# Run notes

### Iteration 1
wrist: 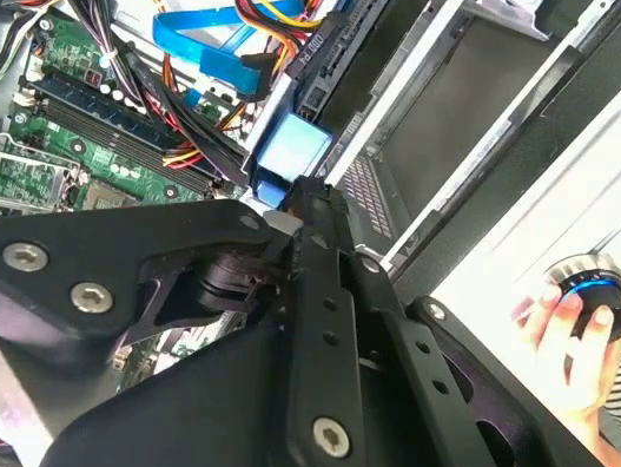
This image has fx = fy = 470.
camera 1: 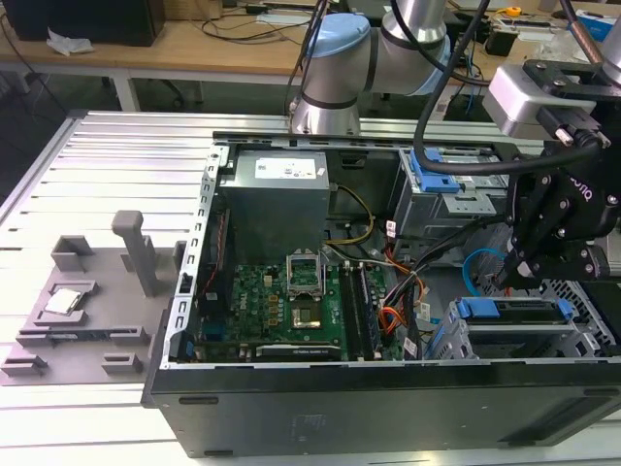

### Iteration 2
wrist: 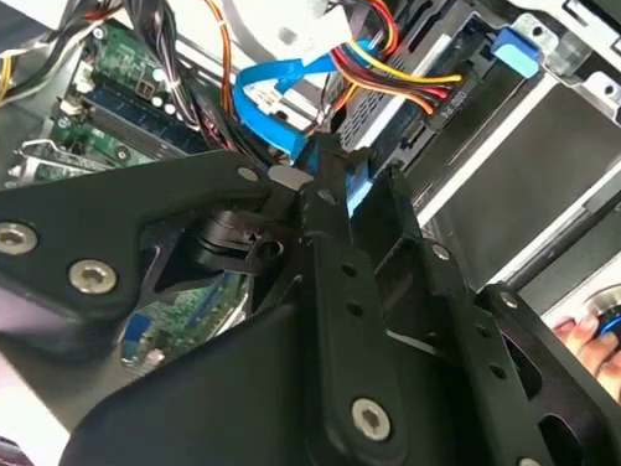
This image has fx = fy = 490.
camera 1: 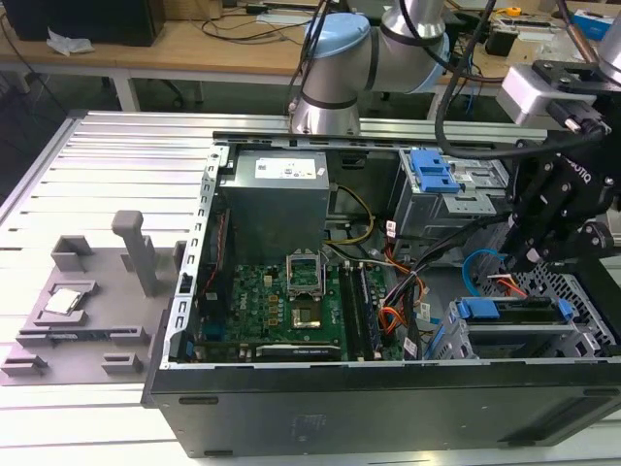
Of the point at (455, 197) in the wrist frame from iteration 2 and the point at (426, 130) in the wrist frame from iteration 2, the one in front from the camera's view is the point at (426, 130) in the wrist frame from iteration 2.
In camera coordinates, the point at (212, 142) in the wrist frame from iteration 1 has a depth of 27.1 centimetres.
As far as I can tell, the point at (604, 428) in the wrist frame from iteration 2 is 8.7 centimetres from the camera.
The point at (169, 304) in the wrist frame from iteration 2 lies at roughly 43.7 centimetres from the camera.
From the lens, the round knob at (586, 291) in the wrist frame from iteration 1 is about 40.3 centimetres away.
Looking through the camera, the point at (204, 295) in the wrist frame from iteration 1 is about 10.6 centimetres away.
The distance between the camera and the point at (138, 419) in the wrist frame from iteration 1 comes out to 6.0 centimetres.
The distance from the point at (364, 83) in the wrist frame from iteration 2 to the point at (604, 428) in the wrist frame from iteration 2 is 13.4 centimetres.
